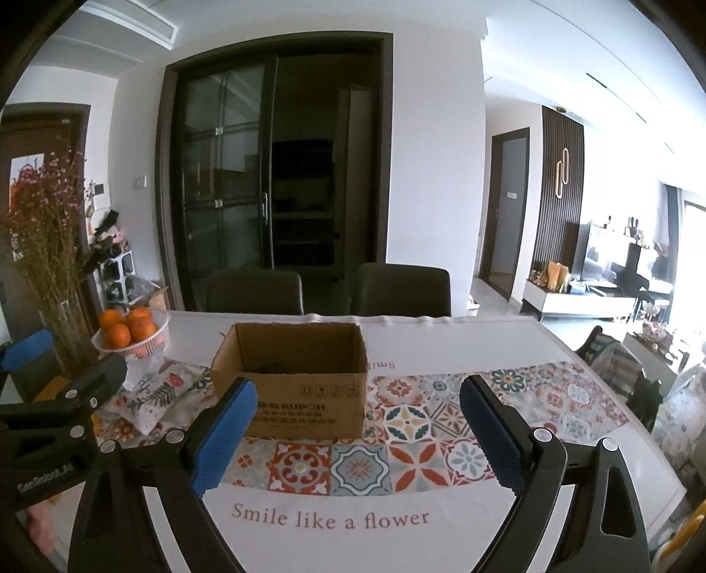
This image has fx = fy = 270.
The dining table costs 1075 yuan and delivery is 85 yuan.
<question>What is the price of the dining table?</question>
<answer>1075 yuan</answer>
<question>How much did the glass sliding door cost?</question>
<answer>I can't tell the door's price from a photo.</answer>
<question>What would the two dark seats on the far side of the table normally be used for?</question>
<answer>Sitting at the table</answer>
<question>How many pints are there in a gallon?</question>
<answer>8 pints</answer>
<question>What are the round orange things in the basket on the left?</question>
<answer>Oranges or similar citrus fruit</answer>
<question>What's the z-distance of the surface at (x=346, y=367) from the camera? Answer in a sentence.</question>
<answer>The depth of the surface at (x=346, y=367) is 0.528 metres.</answer>
